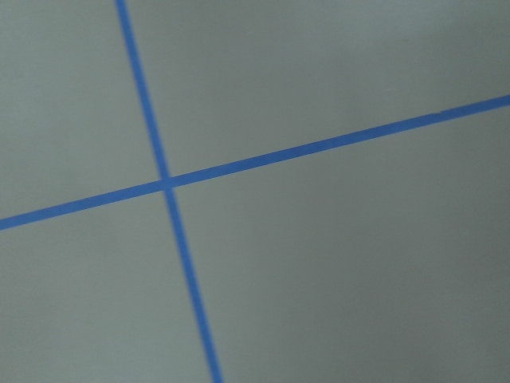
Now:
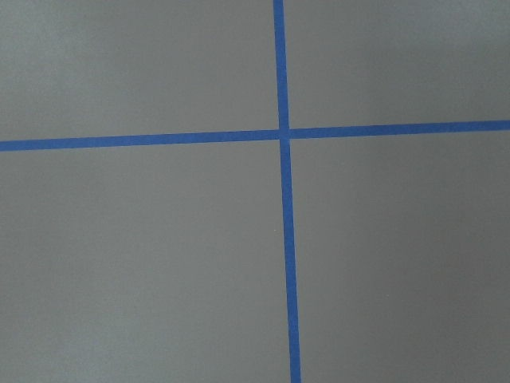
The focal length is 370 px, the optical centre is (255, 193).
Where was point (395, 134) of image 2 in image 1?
[280, 161]
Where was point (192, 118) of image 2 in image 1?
[72, 186]
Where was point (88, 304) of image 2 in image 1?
out of view
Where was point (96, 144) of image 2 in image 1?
out of view
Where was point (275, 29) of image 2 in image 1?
[139, 80]
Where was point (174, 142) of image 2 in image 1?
[58, 214]
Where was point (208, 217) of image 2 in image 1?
[107, 284]
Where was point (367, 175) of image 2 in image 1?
[260, 207]
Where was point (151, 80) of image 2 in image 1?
[23, 156]
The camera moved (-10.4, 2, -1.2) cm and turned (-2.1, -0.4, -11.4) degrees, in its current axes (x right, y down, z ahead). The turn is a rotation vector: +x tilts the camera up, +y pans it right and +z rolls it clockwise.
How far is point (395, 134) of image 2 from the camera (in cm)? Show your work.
Same point in image 1: (280, 161)
Lens distortion: small
Corrected for the turn = (280, 161) rotated by (2.1, 0.4, 11.4) degrees = (290, 153)
Disparity in x = 290 − 395 = -105 px
Pixels from centre = 290 − 255 = 35 px
Depth = (focal length × move right − pixels from centre × move ahead) ÷ disparity = (370 × (-10.4) − 35 × (-1.2)) ÷ (-105) = (-3848 − (-42)) ÷ (-105) = -3806 ÷ (-105) = 36.2 cm
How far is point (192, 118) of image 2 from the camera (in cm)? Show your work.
Same point in image 1: (72, 186)
Lens distortion: small
Corrected for the turn = (72, 186) rotated by (2.1, 0.4, 11.4) degrees = (81, 137)
Disparity in x = 81 − 192 = -111 px
Pixels from centre = 81 − 255 = -174 px
Depth = (focal length × move right − pixels from centre × move ahead) ÷ disparity = (370 × (-10.4) − (-174) × (-1.2)) ÷ (-111) = (-3848 − 208.8) ÷ (-111) = -4056.8 ÷ (-111) = 36.5 cm
